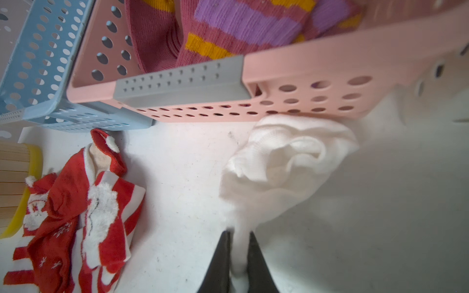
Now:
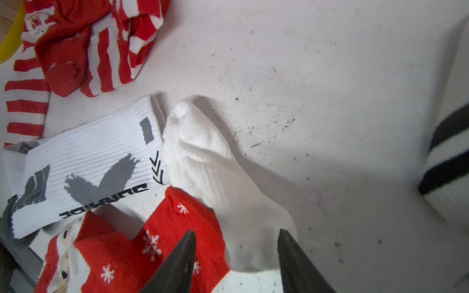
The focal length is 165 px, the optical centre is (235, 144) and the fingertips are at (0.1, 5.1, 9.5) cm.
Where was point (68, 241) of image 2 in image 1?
out of view
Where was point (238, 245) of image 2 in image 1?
out of view
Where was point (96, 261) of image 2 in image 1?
out of view
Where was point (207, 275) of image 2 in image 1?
out of view
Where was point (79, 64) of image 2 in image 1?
[62, 271]
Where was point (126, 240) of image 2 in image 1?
out of view
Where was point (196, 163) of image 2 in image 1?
out of view
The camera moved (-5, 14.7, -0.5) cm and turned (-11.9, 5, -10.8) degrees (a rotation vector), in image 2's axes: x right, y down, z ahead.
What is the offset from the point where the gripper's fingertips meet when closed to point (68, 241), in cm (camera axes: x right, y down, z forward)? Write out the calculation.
In image 1: out of view, so can't triangulate
Depth by eye ≈ 17.2 cm
Right of the camera ≈ -17.5 cm
Down from the camera ≈ 9.4 cm
From the fingertips = (right, down, depth) - fingertips = (-17.5, 9.4, 17.2) - (0.1, 5.1, 9.5) = (-17.6, 4.3, 7.7) cm
Would closing now pinch that exact spot? no
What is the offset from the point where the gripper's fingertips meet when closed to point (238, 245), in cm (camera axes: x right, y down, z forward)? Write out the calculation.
In image 1: out of view, so can't triangulate
Depth by eye ≈ 9.5 cm
Right of the camera ≈ 0.2 cm
Down from the camera ≈ 5.4 cm
From the fingertips = (right, down, depth) - fingertips = (0.2, 5.4, 9.5) - (0.1, 5.1, 9.5) = (0.1, 0.3, 0.0) cm
Would closing now pinch that exact spot? yes
